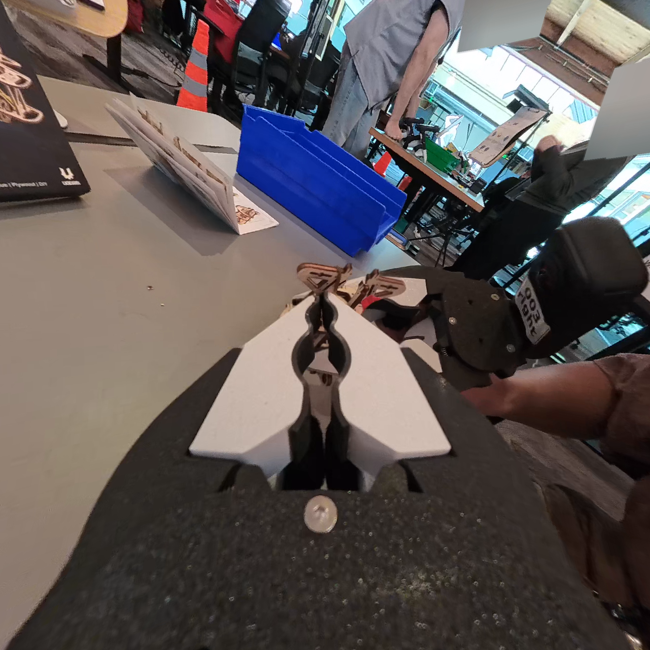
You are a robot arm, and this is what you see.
Which of the point at (275, 31) and the point at (503, 338) is the camera farther from?

The point at (275, 31).

What's the as-the-crow-flies distance from the point at (275, 31) to the point at (179, 155)?

2872 millimetres.

The point at (179, 155) — depth?

287 millimetres.

Depth check: is the point at (87, 314) in front of the point at (285, 93) from the camera's point of view?

Yes.

what depth is the point at (0, 453) at

135 millimetres.

How much distance lies between the point at (0, 453) and the point at (285, 93), point to point?

2284 millimetres.

What's the depth to the point at (58, 267)?

215 millimetres.

What is the Euclidean distance between the point at (503, 338) and the point at (58, 267)?

341 millimetres.

